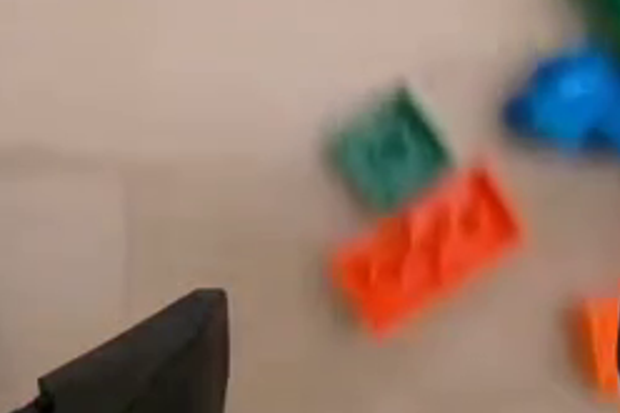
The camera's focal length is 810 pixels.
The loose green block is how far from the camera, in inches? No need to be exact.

approximately 11 inches

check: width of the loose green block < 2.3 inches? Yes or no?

yes

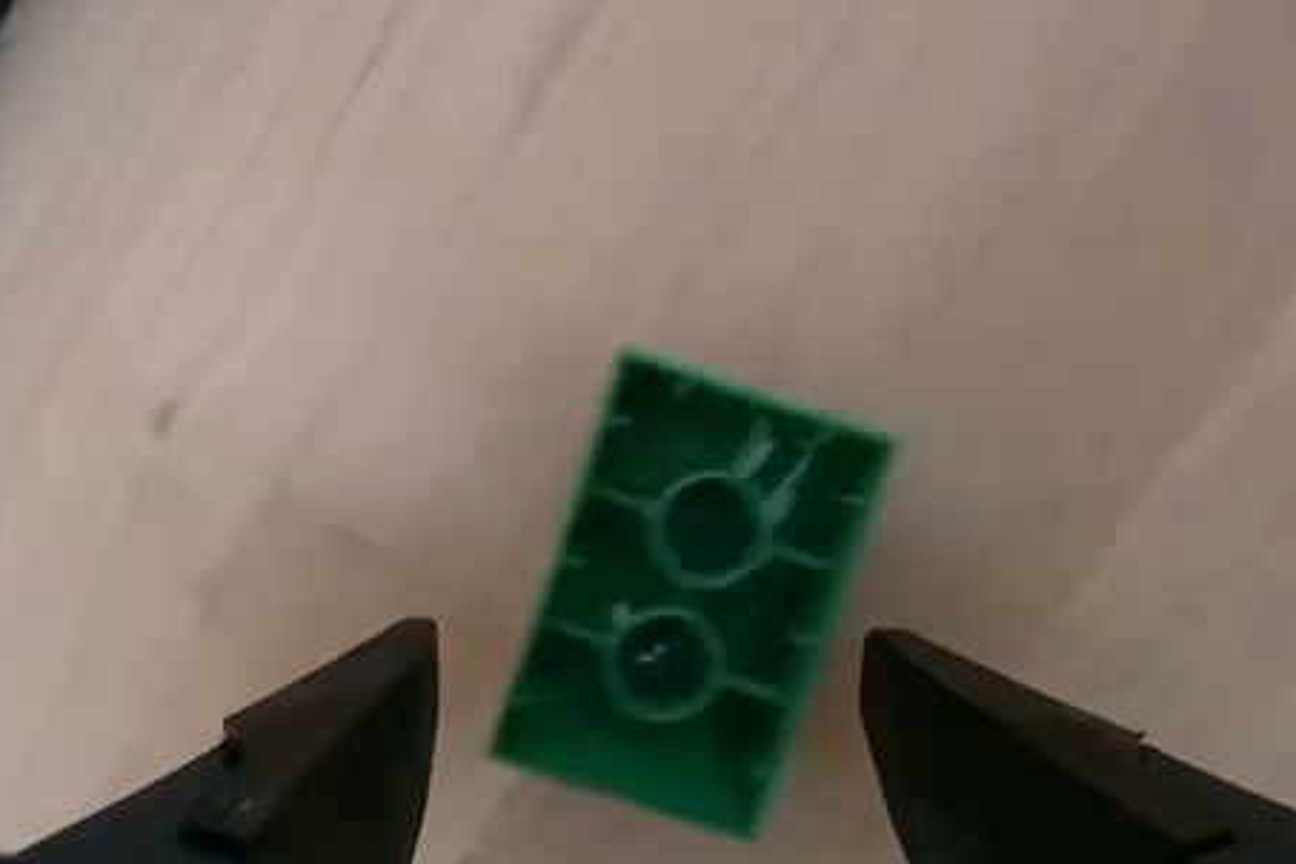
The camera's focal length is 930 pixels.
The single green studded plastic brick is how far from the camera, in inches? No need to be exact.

approximately 5 inches

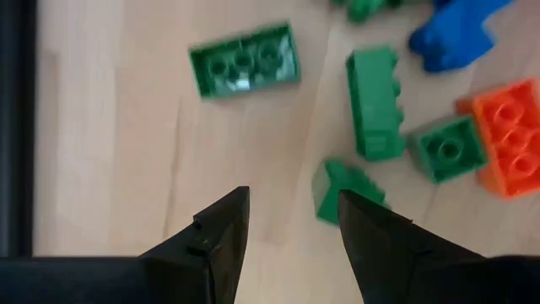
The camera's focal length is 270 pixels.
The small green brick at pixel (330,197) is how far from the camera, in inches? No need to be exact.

approximately 6 inches

